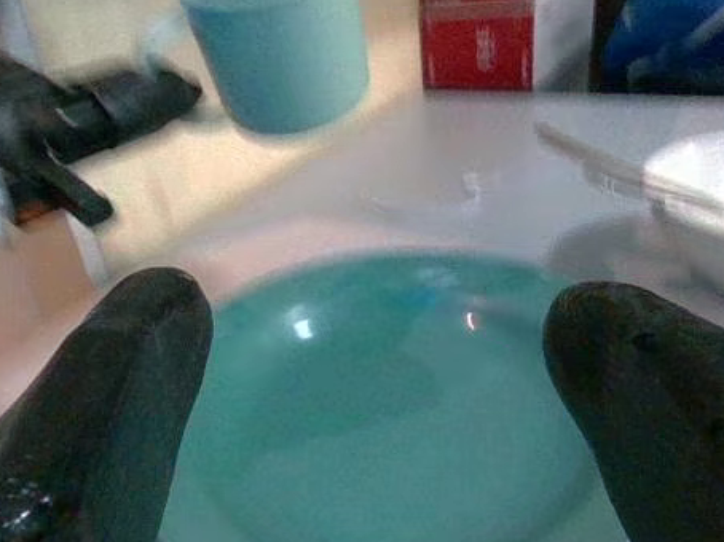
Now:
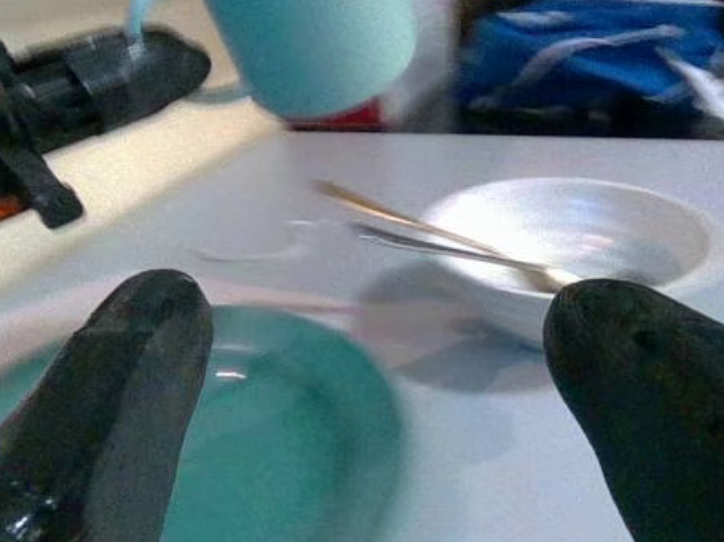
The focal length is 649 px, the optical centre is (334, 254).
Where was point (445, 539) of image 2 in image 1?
out of view
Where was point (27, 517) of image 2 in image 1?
on the gripper
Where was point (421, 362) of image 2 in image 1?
hidden
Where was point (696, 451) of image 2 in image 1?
on the gripper
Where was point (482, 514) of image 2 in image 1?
out of view
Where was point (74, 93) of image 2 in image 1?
moved
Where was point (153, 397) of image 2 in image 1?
on the gripper
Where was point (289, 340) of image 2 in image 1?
[521, 283]
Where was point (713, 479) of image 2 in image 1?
on the gripper
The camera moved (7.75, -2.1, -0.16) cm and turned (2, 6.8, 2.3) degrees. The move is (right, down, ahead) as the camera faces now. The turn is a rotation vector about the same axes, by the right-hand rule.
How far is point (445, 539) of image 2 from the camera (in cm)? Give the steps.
Same point in image 1: out of view, so can't triangulate
Depth ≈ 23.7 cm
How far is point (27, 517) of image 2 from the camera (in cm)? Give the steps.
Same point in image 1: it moves with the camera, so can't triangulate
Depth ≈ 5.5 cm
